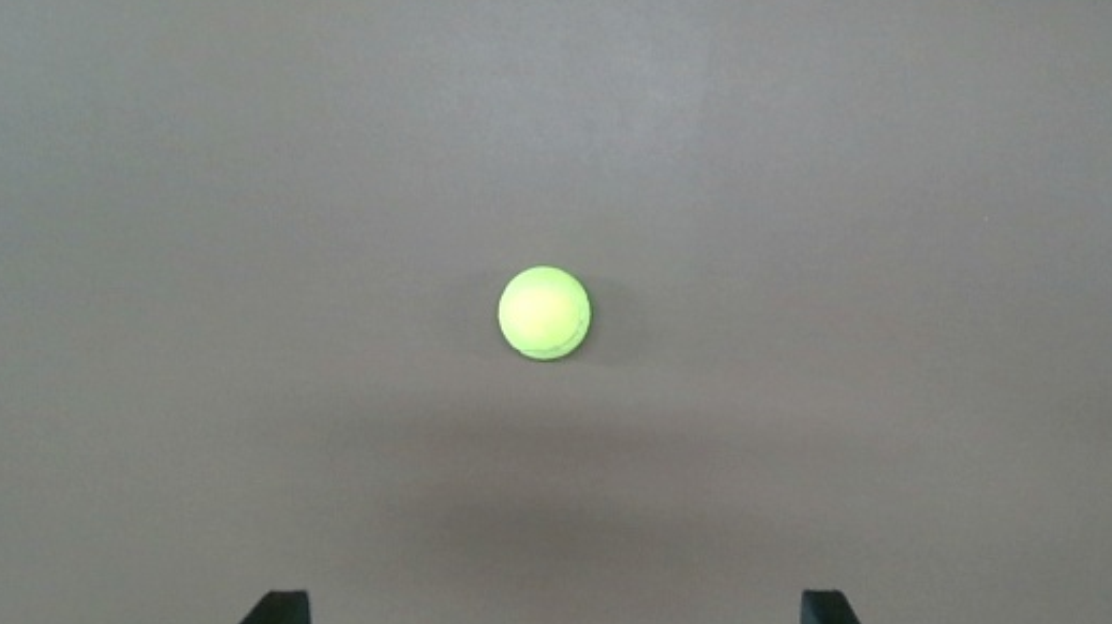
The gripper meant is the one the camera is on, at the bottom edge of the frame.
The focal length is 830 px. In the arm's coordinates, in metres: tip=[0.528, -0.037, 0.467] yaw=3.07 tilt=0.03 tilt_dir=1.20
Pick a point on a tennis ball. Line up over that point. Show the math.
Tennis ball: at (545, 303)
Going straight down, the gripper lands at: (603, 300)
Error right in the picture ≈ -0.039 m
Error up in the picture ≈ 0.005 m
Picture right, in the arm's axes = (cos(yaw), sin(yaw)) = (cos(3.07), sin(3.07)) = (-0.997, 0.072)
Picture up, in the arm's axes = (-sin(yaw), cos(yaw)) = (-0.072, -0.997)
Move = error right · picture right + error up · picture up = -0.039 · (-0.997, 0.072) + 0.005 · (-0.072, -0.997) = (0.039, -0.008) m
Target = tip + move = (0.528, -0.037) + (0.039, -0.008) = (0.567, -0.045) m
Distance to move = √(0.039² + (-0.008)²) = 0.040 m
Lined up already (within 0.02 m)? 0.040 ≥ 0.02, so no
